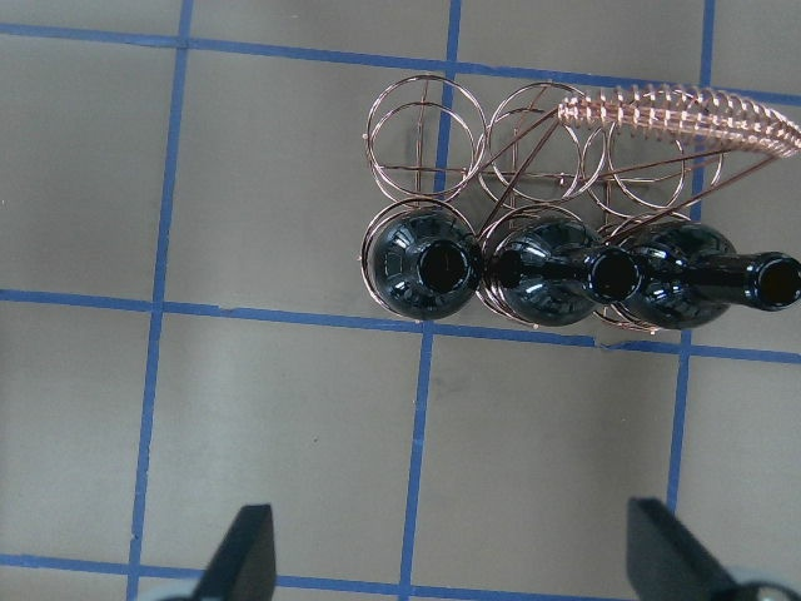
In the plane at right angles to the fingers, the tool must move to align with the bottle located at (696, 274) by 15.8 cm right and 5.7 cm up.
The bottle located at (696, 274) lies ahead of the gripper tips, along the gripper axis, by 18.1 cm.
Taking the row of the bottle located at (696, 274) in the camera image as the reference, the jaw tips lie below it.
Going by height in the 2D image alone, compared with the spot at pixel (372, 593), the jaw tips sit higher.
